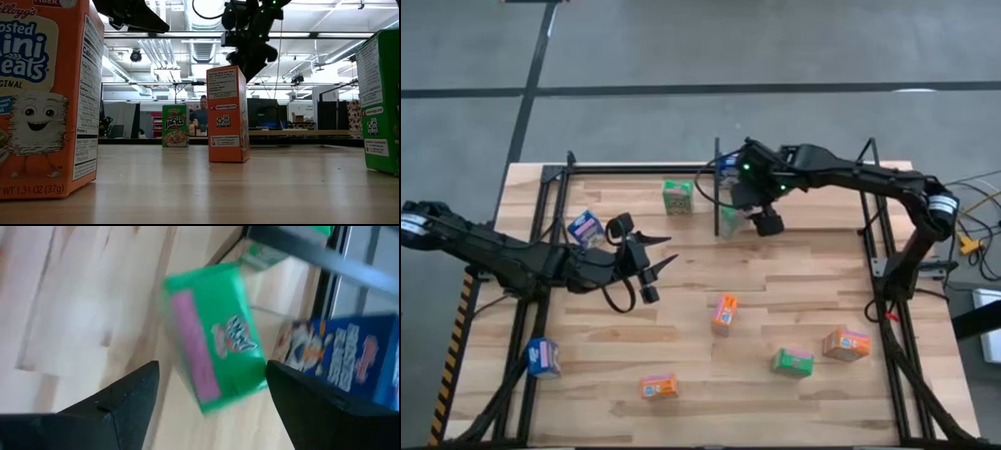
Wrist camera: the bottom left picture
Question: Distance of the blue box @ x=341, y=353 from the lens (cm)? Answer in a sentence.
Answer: The estimated depth of the blue box @ x=341, y=353 from the camera is 16.5 cm.

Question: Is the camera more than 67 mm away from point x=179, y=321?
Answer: Yes.

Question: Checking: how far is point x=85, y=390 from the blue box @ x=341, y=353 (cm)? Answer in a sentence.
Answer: The actual distance between point x=85, y=390 and the blue box @ x=341, y=353 is close to 26.3 cm.

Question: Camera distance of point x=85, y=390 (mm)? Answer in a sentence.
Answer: The depth of point x=85, y=390 is 238 mm.

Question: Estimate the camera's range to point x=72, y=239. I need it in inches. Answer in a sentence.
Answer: The camera sees point x=72, y=239 at a depth of 9.1 in.

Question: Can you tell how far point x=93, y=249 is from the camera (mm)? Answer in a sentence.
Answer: Measured from the camera, point x=93, y=249 is 236 mm away.

